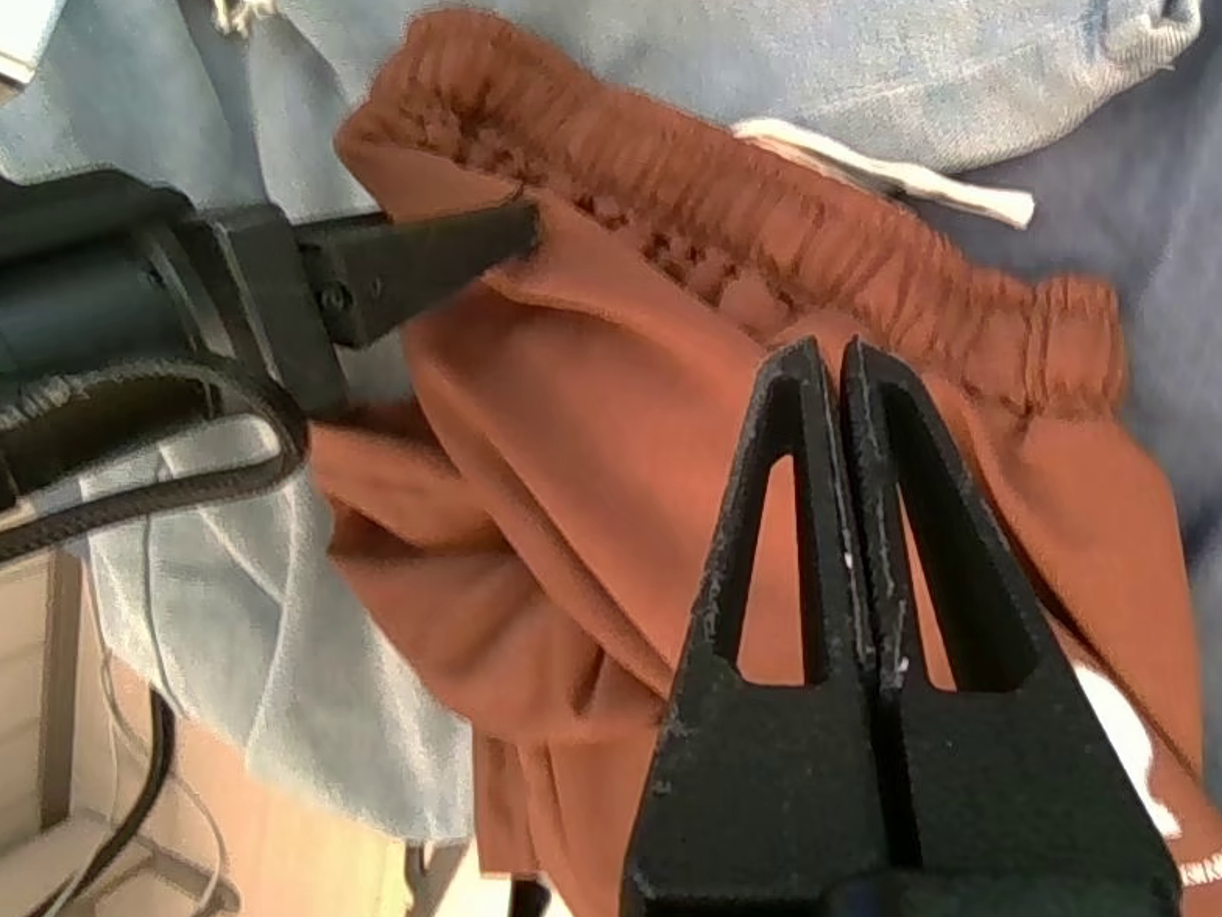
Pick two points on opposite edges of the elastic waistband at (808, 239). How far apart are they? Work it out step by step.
Physical size ≈ 23.2 cm
Edge pixels: (393, 58), (1125, 378)
Apparent size = √((1125 - 393)² + (378 - 58)²) = 799 px
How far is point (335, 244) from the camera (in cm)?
23.7
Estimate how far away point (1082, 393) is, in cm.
25.7
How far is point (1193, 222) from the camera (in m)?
0.286
